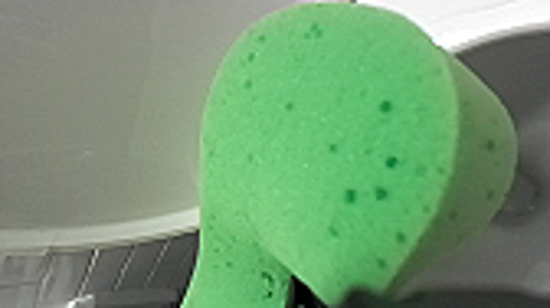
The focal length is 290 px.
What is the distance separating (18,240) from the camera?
207 mm

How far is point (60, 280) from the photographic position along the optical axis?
1.936 feet

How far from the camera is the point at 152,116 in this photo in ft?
0.704

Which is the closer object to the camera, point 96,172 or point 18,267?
point 96,172

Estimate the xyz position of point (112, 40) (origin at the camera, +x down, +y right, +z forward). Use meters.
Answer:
(-0.075, -0.100, 0.185)

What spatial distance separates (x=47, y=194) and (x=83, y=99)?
0.078 m

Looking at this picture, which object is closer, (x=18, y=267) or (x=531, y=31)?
(x=531, y=31)

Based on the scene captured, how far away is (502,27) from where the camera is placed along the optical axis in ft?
0.483

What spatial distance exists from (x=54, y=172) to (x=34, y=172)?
0.012 meters

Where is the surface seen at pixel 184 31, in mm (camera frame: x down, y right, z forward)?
(-87, -57, 197)

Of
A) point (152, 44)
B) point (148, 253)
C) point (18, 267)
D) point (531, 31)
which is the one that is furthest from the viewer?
point (148, 253)

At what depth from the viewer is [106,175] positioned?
21.9 cm

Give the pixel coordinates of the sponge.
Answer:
[345,149]

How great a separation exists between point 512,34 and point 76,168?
284 mm

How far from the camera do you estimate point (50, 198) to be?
21.2cm

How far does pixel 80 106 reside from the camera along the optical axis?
19.5cm

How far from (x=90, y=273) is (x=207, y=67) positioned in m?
0.623

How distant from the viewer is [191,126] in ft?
0.745
